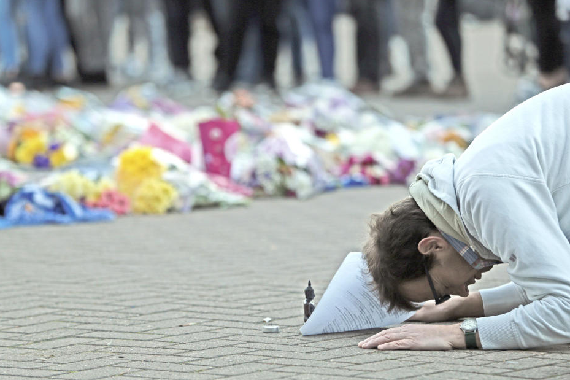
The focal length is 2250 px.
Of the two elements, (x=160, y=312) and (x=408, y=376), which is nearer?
(x=408, y=376)

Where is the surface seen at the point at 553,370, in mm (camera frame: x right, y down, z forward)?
(823, 554, 6890)

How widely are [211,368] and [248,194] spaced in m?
9.92

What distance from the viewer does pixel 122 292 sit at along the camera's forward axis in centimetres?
1011

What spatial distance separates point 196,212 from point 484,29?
65.3 feet

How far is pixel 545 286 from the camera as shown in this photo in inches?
266

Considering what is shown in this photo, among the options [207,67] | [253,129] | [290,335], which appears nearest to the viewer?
[290,335]

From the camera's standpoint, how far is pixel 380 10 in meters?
28.9

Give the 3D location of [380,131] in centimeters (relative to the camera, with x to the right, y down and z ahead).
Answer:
(81, -50, 1905)

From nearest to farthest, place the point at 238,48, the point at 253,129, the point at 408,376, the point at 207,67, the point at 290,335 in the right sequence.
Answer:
the point at 408,376, the point at 290,335, the point at 253,129, the point at 238,48, the point at 207,67

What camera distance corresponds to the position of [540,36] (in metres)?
23.3

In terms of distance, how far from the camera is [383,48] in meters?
29.1

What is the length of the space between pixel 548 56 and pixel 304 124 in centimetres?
362

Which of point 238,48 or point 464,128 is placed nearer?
point 464,128

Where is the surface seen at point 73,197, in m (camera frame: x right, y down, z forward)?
(-1.46, 0.05, 15.44)

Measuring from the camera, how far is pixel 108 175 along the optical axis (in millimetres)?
16392

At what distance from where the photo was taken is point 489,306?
8.37 meters

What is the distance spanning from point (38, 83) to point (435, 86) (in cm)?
547

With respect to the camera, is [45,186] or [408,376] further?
[45,186]

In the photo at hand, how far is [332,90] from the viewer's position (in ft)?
74.7

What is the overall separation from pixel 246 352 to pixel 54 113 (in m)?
12.4

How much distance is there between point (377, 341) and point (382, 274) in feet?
1.33

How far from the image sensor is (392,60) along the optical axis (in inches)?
1268
